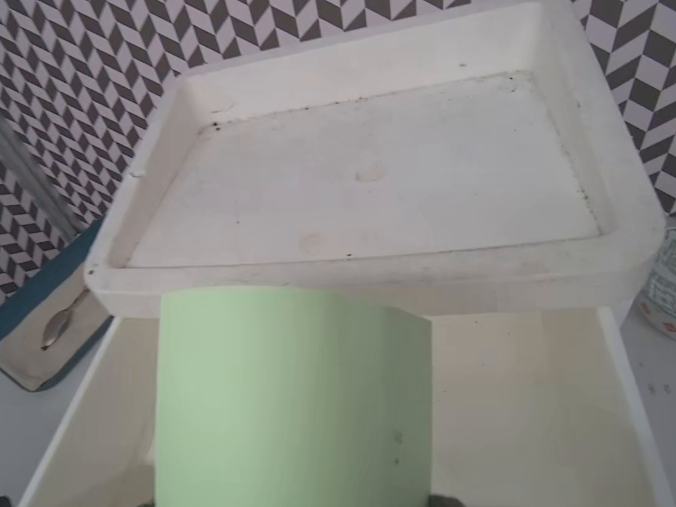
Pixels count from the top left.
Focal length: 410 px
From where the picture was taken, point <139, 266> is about 22.6 centimeters away.
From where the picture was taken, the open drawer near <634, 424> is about 16.2 centimeters away.
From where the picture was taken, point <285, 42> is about 46.8 centimeters away.
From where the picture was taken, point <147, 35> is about 47.9 centimeters away.
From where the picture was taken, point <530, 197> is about 22.0 centimeters away.
